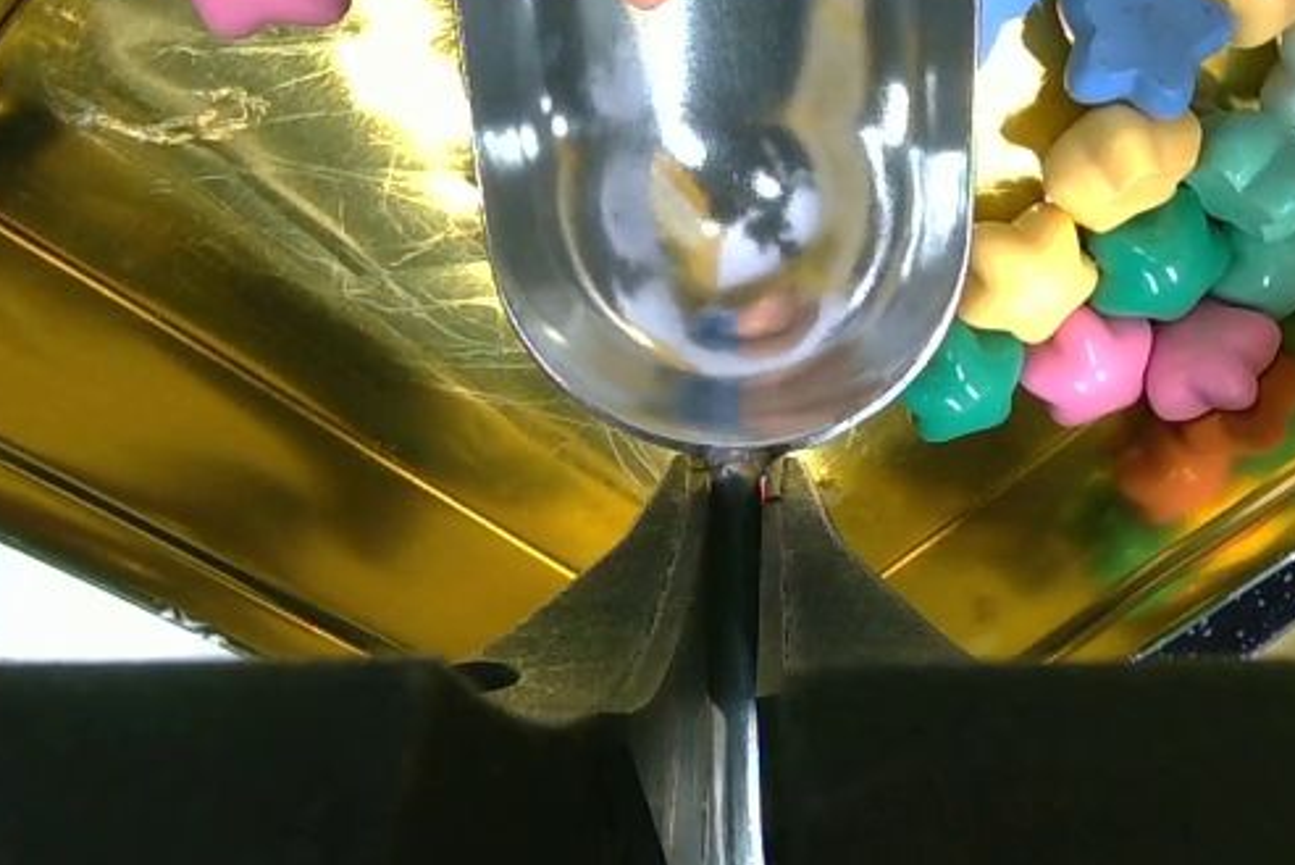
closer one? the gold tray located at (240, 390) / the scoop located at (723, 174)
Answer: The scoop
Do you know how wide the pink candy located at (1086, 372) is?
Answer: 2 cm
